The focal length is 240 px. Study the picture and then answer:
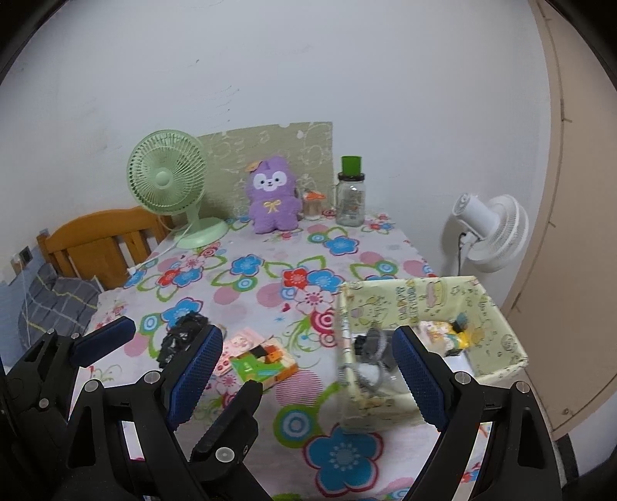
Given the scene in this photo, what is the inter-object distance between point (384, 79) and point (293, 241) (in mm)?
570

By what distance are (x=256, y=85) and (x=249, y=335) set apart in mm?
652

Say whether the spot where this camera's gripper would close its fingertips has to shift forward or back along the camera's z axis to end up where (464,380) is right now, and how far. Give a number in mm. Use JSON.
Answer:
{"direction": "back", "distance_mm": 64}

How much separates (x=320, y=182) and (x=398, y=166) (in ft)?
0.867

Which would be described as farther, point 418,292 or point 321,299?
point 321,299

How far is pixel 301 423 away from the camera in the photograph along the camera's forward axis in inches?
8.95

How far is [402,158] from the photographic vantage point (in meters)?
0.669

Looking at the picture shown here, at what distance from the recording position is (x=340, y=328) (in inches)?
9.22

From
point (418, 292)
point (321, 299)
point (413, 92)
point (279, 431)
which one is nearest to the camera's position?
point (279, 431)

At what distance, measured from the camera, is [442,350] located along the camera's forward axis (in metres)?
0.247

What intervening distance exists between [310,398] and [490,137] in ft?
3.292

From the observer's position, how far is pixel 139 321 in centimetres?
36.5

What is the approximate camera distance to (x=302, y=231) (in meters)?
0.633

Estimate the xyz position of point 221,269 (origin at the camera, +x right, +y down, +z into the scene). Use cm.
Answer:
(-18.7, 1.1, 50.0)

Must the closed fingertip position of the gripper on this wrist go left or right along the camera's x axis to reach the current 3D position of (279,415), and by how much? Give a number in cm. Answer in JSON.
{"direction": "left", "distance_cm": 3.3}

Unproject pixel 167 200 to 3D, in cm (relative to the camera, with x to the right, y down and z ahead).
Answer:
(-33.2, -15.3, 48.2)

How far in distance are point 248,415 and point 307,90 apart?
0.732 metres

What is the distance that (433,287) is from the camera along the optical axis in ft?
0.907

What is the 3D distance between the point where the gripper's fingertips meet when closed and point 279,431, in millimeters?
180

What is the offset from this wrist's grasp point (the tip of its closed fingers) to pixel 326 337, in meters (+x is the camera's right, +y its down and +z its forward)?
(0.028, 0.070, 0.207)

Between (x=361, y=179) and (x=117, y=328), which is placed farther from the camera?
(x=361, y=179)

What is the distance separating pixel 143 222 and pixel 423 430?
0.925 metres

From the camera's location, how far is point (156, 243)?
0.764 meters

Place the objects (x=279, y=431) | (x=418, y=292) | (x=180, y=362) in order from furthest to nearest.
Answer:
(x=418, y=292) > (x=279, y=431) > (x=180, y=362)

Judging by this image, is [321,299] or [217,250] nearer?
[321,299]

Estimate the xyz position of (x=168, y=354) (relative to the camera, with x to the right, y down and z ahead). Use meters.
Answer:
(-0.197, 0.129, 0.281)

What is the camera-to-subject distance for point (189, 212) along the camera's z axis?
0.603 meters
